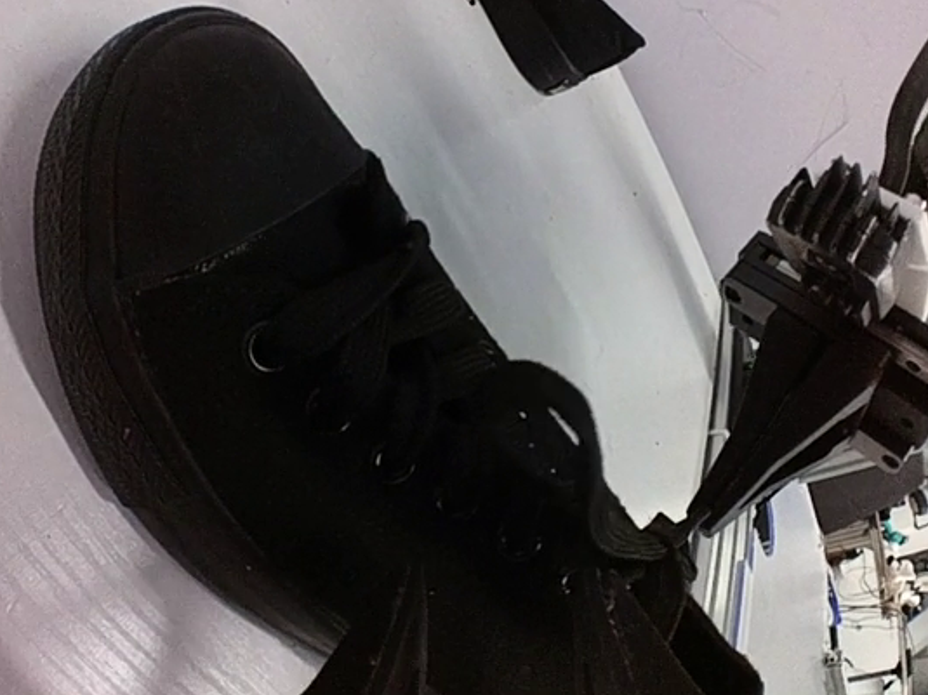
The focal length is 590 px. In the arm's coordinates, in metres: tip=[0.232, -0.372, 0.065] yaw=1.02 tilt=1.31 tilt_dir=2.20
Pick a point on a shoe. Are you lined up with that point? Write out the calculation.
Shoe: at (292, 397)
Going straight down, the gripper lands at: (303, 600)
Error right in the image: about -0.036 m
Error up in the image: about 0.028 m
Image right, in the arm's axes = (cos(yaw), sin(yaw)) = (cos(1.02), sin(1.02)) = (0.523, 0.852)
Image up, in the arm's axes = (-sin(yaw), cos(yaw)) = (-0.852, 0.523)
Move = error right * image right + error up * image up = -0.036 * (0.523, 0.852) + 0.028 * (-0.852, 0.523) = (-0.043, -0.016) m
Target = tip + move = (0.232, -0.372) + (-0.043, -0.016) = (0.189, -0.388) m
Distance to move = sqrt((-0.043)^2 + (-0.016)^2) = 0.046 m
Lined up (within 0.02 m)? 0.046 >= 0.02, so no
